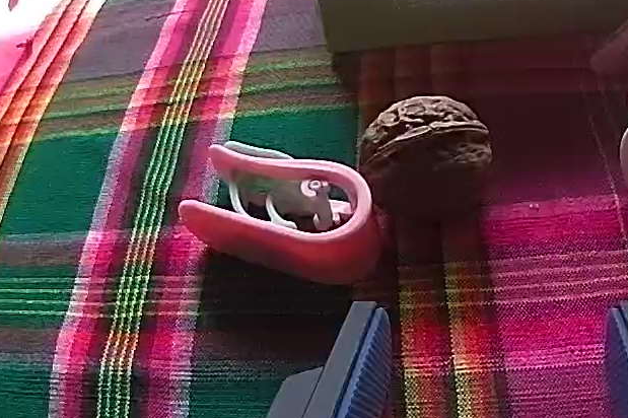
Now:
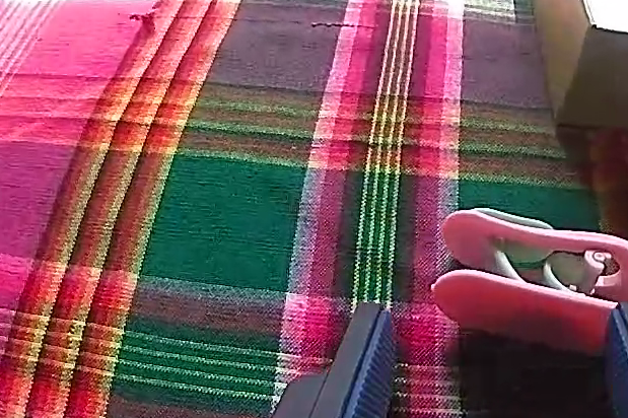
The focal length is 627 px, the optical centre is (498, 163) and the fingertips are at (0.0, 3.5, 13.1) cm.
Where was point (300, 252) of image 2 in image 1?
[103, 198]
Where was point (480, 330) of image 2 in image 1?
[212, 248]
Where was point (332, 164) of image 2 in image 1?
[137, 125]
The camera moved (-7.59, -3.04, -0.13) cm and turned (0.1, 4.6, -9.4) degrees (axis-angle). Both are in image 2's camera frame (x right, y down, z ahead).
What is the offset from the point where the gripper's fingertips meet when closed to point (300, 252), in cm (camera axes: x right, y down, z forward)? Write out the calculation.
Match in image 1: (103, 198)
Lens distortion: too large to triangulate
Depth ≈ 14.2 cm
Right of the camera ≈ -4.7 cm
Down from the camera ≈ 2.1 cm
From the fingertips = (right, down, depth) - fingertips = (-4.7, 2.1, 14.2) - (0.0, 3.5, 13.1) = (-4.7, -1.4, 1.1) cm
Between the fingers? no
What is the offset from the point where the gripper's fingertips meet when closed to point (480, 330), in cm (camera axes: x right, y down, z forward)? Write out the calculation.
Match in image 1: (212, 248)
Lens distortion: large, but it has little effect on this depth
With the camera's turn undone = (212, 248) rotated by (-0.1, -4.6, 9.4) degrees = (138, 199)
Disparity in x = 138 - 480 = -342 px
Pixels from centre = 138 - 498 = -360 px
Depth = (focal length · move right - pixels from centre · move ahead) / disparity = (627 · (-7.59) - (-360) · (-0.13)) / (-342) = (-4758.93 - 46.8) / (-342) = -4805.73 / (-342) = 14.1 cm
Right of the camera = (x - centre x) · depth / focal length = (480 - 498) · 14.1 / 627 = -0.4 cm
Down from the camera = (y - centre y) · depth / focal length = (330 - 163) · 14.1 / 627 = 3.8 cm
From the fingertips = (right, down, depth) - fingertips = (-0.4, 3.8, 14.1) - (0.0, 3.5, 13.1) = (-0.4, 0.3, 1.0) cm
Between the fingers? maybe
